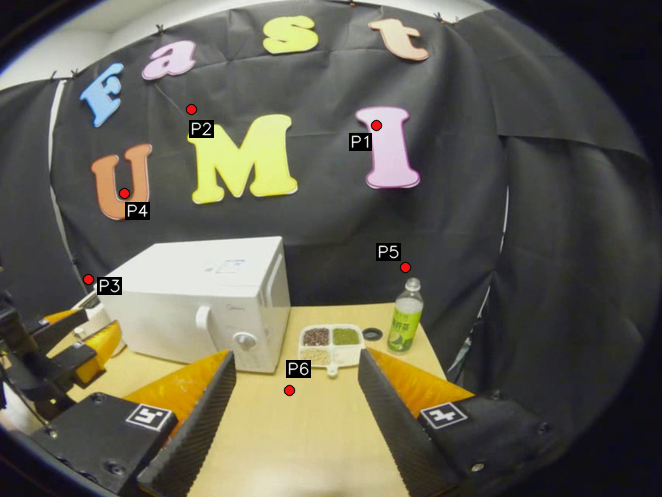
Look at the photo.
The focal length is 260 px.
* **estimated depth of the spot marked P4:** 68 centimetres
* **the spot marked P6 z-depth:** 43 centimetres
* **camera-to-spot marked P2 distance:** 62 centimetres
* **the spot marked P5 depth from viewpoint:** 84 centimetres
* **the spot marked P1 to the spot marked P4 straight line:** 95 centimetres
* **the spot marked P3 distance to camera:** 77 centimetres
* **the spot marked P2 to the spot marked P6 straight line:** 99 centimetres
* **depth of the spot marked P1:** 68 centimetres
